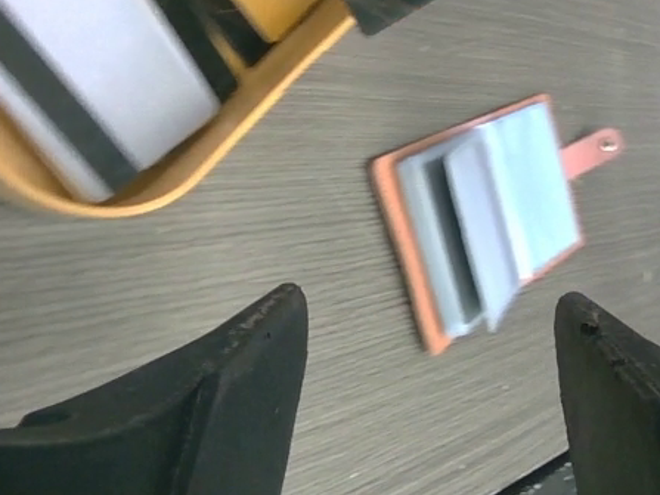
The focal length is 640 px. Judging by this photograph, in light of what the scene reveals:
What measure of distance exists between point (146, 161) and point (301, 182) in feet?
0.255

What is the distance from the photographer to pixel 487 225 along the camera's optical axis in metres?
0.328

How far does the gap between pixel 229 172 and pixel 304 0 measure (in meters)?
0.079

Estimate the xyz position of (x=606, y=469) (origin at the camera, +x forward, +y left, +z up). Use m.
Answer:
(0.097, -0.044, -0.035)

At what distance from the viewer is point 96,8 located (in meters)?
0.211

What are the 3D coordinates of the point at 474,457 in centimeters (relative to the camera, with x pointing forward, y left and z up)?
(35.2, -8.1, -11.7)

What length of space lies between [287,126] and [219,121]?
0.051m

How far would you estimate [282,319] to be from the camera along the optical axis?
127 mm

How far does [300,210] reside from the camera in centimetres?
28.2

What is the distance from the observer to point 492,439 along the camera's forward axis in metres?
0.362

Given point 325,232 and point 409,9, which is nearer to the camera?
point 409,9

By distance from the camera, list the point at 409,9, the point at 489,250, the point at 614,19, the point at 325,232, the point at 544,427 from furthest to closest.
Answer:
the point at 614,19
the point at 544,427
the point at 489,250
the point at 325,232
the point at 409,9

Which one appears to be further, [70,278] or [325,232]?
[325,232]

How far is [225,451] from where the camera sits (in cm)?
9.6

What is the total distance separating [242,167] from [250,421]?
0.560 feet

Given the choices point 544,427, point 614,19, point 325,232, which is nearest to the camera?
point 325,232

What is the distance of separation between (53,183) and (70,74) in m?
0.034

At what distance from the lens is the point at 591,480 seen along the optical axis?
10.5cm

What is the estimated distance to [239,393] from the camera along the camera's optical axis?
102 mm

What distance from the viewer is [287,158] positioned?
0.278 m

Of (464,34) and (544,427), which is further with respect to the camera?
(544,427)

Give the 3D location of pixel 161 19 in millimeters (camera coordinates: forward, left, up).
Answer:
(225, 56, 77)

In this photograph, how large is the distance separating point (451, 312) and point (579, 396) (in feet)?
0.675
